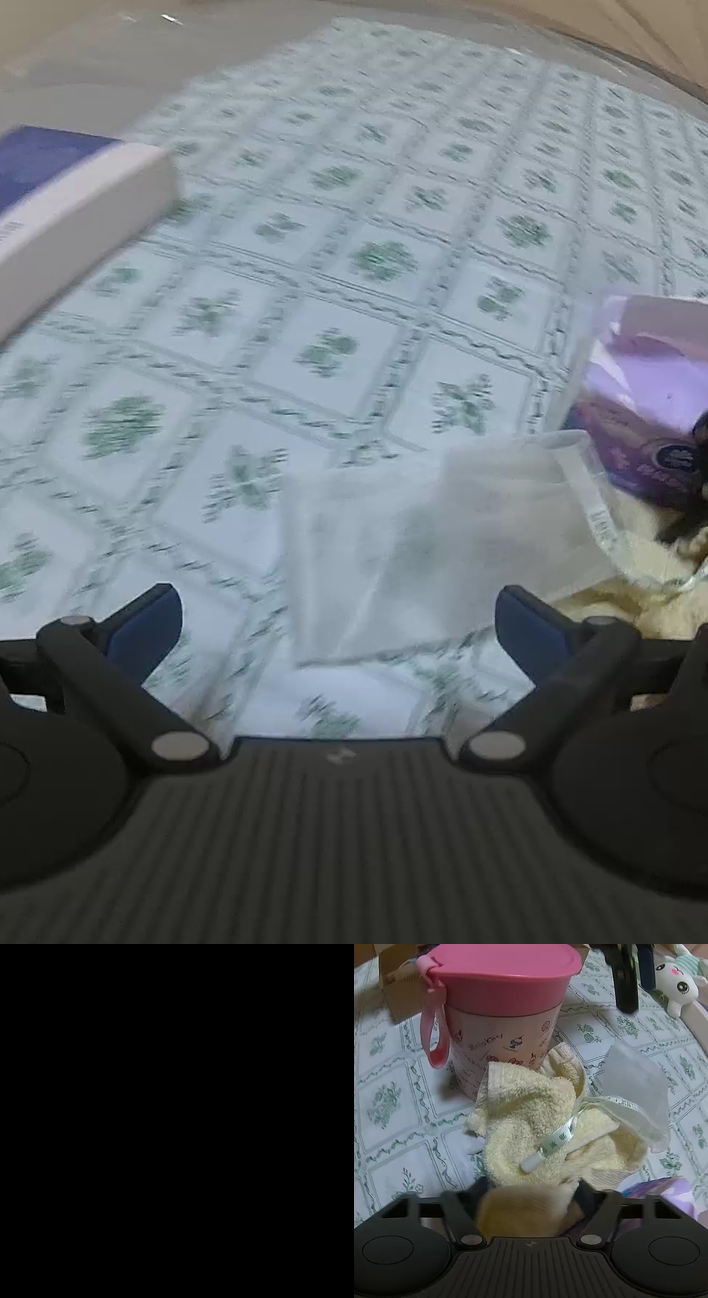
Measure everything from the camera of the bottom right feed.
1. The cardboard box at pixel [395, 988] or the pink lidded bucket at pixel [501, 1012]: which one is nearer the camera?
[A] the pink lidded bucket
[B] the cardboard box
A
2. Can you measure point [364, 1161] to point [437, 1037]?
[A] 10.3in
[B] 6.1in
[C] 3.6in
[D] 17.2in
B
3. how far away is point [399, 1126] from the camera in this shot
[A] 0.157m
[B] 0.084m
A
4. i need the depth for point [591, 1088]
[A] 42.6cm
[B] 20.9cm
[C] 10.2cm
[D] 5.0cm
B
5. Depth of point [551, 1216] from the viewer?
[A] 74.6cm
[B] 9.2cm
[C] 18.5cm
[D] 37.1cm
B
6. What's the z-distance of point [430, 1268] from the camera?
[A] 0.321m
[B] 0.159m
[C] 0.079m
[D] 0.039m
D
